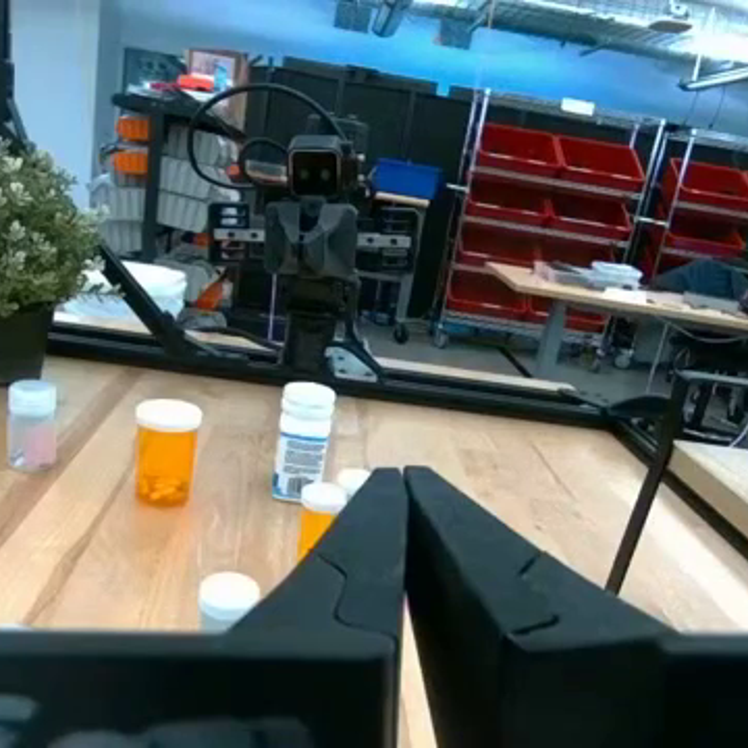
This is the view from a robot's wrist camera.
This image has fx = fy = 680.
Q1. If this photo were printed on thin paper and viewed from the front, which side would the small orange bottle near (x=167, y=416) be on, left or right?
A1. left

Q2. Which way, right or left, should a helper shove the small orange bottle near (x=167, y=416), as seen by the camera, so the gap between it and the gripper grows?
A2. left

